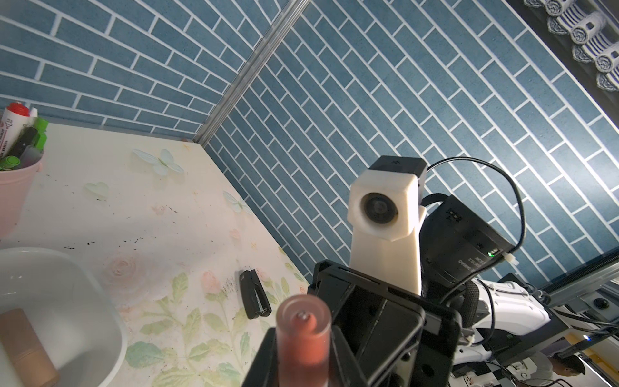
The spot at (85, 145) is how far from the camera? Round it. I'd estimate 0.43 metres.
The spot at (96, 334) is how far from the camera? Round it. I'd estimate 0.25 metres.
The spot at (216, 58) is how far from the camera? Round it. I'd estimate 0.58 metres.
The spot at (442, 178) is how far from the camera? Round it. I'd estimate 0.59 metres.
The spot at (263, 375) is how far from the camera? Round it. I'd estimate 0.07 metres.
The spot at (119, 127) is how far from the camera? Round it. I'd estimate 0.54 metres.
